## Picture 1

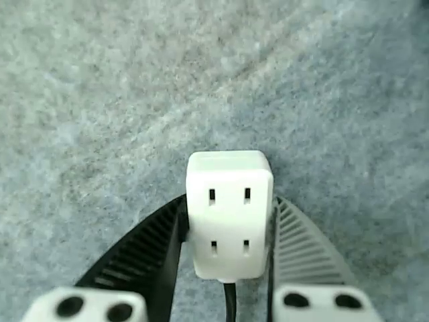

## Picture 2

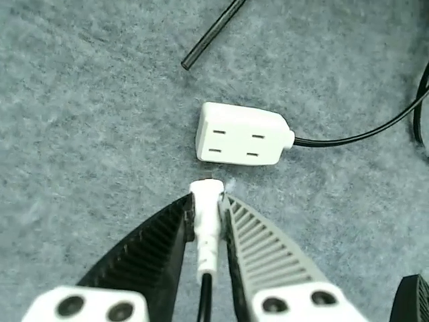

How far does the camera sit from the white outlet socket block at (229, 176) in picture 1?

10.5cm

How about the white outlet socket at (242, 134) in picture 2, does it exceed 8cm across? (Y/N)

N

